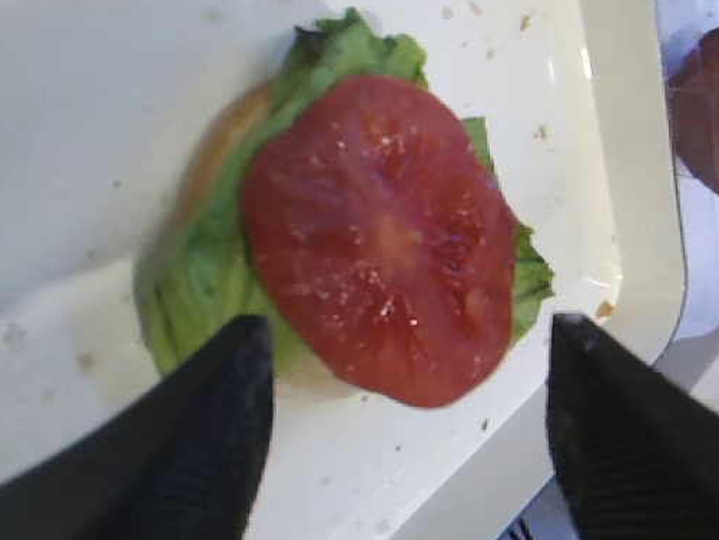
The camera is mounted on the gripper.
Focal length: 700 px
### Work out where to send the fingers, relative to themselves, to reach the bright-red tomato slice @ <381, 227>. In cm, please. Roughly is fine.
1cm left, 1cm up and 5cm forward.

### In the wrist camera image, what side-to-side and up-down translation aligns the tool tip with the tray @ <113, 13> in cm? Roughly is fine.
6cm left and 5cm up.

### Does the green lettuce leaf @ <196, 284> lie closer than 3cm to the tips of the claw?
No.

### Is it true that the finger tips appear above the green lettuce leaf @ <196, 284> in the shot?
No.

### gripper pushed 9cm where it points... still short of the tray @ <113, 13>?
No.

